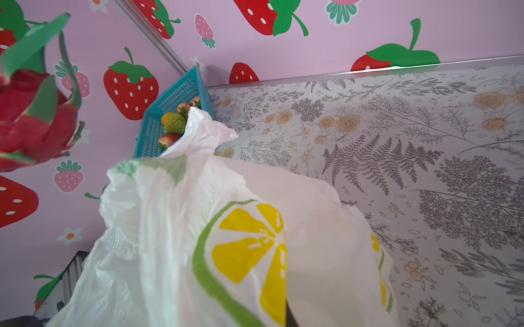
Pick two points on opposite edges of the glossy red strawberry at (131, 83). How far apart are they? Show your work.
Real size ≈ 16.3 cm
Edge pixels: (113, 101), (147, 69)
Size in the image = √((147 - 113)² + (101 - 69)²) = 47 px
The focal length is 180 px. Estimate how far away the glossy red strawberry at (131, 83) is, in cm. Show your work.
Depth = focal length · real size / size in the image = 180 · 16.3 / 47 = 62.4 cm
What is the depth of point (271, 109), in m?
0.48
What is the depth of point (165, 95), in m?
0.68
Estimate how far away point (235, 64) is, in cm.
61.7
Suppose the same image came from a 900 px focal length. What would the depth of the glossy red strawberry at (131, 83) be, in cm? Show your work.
Depth = focal length · real size / size in the image = 900 · 16.3 / 47 = 312.1 cm
